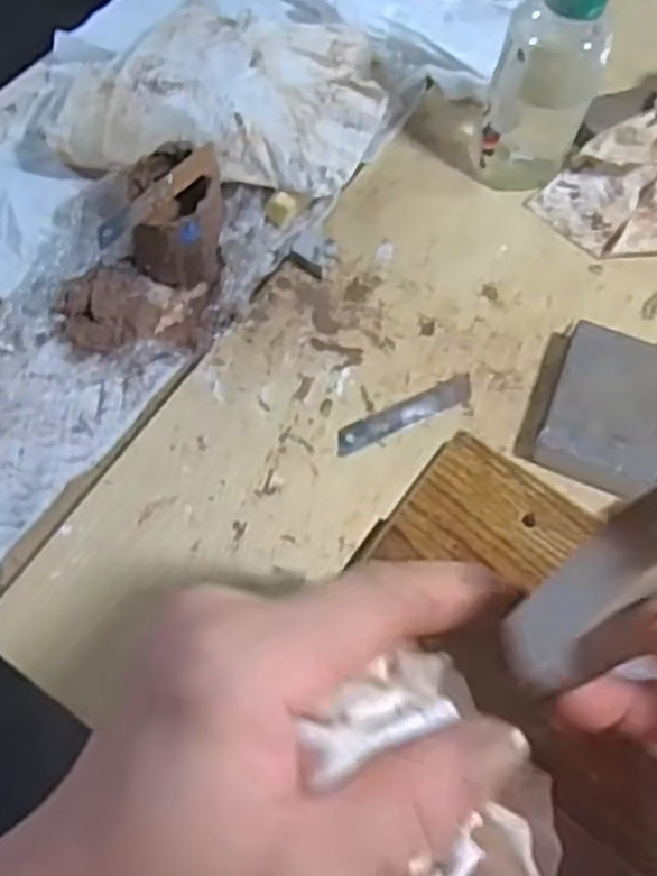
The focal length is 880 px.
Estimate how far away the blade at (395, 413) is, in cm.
55.8
